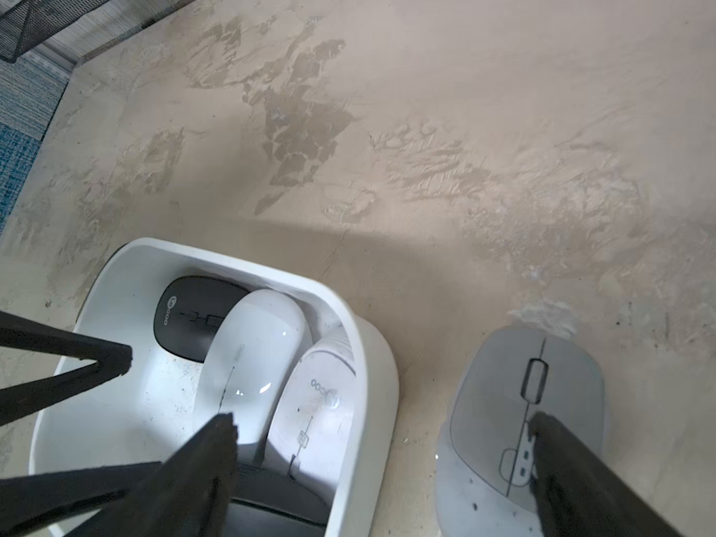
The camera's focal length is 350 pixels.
left/right shift for the black mouse at (197,302): left 143mm
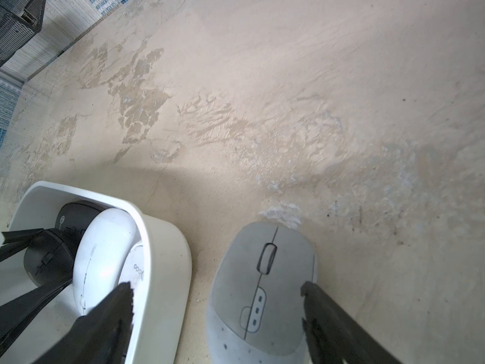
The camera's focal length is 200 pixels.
left/right shift for the glossy white mouse at (110,237): left 107mm
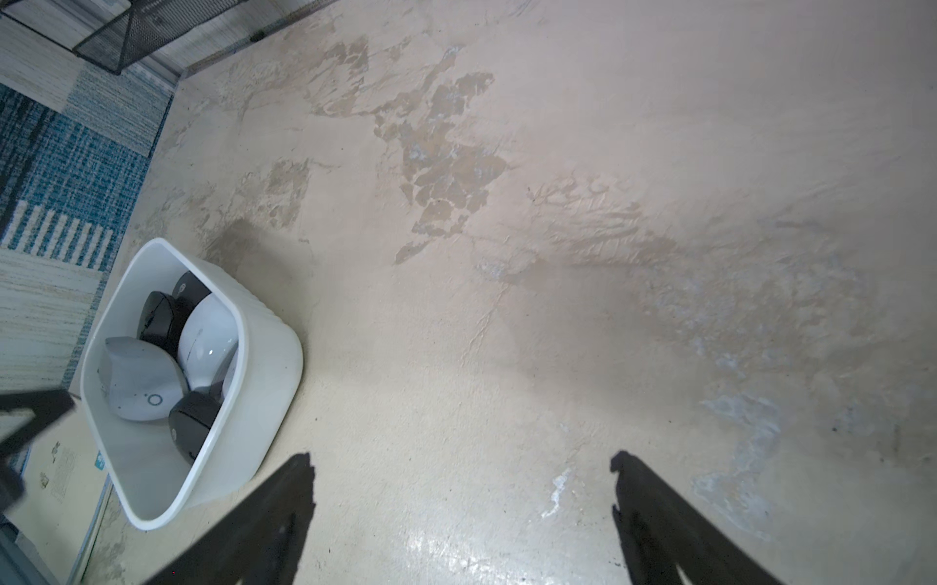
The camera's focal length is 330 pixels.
left/right shift for the white mouse at (141,374): left 299mm
